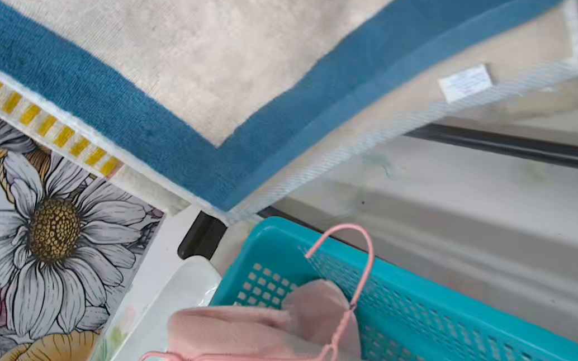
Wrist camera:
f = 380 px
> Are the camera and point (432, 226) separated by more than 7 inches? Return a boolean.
true
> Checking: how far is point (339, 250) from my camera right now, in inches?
~12.6 inches
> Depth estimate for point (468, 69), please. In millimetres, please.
~276 millimetres
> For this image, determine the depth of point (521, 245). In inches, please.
~13.1 inches
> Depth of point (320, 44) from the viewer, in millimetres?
~274 millimetres
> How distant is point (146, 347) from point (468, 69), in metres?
~0.506 metres
